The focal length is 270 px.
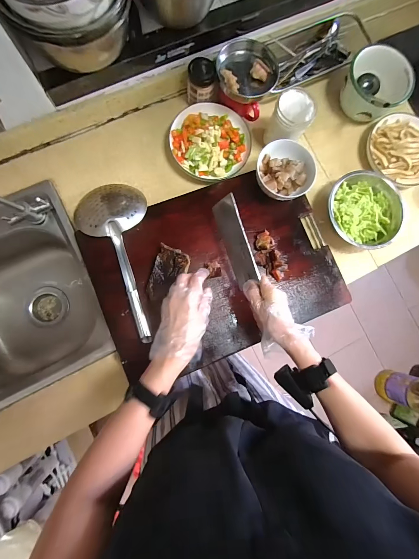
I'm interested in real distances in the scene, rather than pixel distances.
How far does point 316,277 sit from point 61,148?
62.7cm

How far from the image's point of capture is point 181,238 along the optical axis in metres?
0.584

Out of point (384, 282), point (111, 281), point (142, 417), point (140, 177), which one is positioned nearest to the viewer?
point (142, 417)

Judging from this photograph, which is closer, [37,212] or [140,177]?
[37,212]

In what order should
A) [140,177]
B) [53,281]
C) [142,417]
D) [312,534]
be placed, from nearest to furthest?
[312,534] → [142,417] → [140,177] → [53,281]

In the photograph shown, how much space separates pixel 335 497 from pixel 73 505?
0.836ft

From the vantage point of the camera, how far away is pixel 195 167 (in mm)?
592

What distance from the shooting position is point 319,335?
1.464m

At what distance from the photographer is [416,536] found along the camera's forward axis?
18.7 centimetres

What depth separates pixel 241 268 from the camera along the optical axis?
1.665ft

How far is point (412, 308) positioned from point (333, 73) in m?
1.259

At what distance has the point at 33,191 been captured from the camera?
1.833ft

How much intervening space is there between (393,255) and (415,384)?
877mm

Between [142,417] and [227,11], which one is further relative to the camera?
[227,11]

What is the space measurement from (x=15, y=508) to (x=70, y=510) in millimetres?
685

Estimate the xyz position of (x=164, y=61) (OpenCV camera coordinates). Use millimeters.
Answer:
(-92, -447, 552)

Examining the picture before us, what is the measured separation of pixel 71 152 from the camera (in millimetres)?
600

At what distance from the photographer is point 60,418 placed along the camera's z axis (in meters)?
0.538

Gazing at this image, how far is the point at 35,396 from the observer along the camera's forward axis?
1.750ft

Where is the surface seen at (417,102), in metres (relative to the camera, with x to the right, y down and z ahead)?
(0.579, -0.492, 0.750)

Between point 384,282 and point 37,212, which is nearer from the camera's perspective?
point 37,212

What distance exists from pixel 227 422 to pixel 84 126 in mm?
651

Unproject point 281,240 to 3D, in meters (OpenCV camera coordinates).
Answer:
(0.156, -0.084, 0.586)
